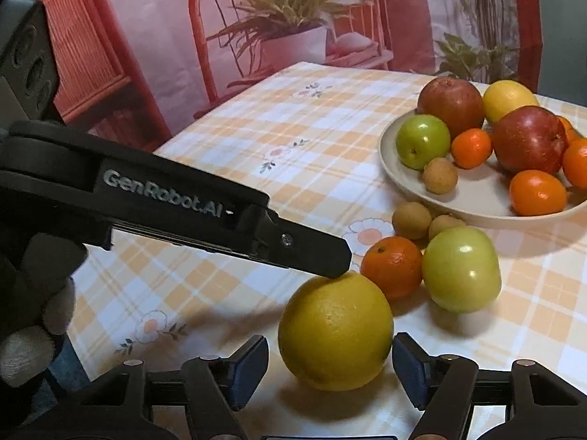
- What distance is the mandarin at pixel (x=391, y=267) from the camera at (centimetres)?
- Looks like 19.0 cm.
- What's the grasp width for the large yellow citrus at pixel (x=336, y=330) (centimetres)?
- Just about 4.9 cm.
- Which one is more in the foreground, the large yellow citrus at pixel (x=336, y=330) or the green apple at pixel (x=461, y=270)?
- Should be the large yellow citrus.
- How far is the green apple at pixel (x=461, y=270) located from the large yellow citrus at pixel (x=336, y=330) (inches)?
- ~3.1 in
